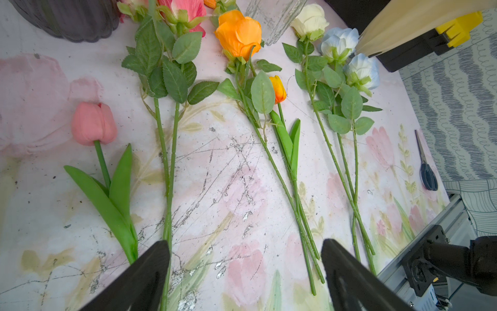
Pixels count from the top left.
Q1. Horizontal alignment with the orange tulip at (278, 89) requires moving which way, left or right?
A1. Should be right.

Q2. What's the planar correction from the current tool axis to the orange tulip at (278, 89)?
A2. Move 5.6 centimeters right and 4.3 centimeters up.

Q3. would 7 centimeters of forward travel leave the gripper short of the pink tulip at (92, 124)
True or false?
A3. True

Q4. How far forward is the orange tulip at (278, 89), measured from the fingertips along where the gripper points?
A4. 24.2 centimeters along the approach axis.

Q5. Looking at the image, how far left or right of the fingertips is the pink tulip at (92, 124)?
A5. Roughly 15.3 centimeters left.

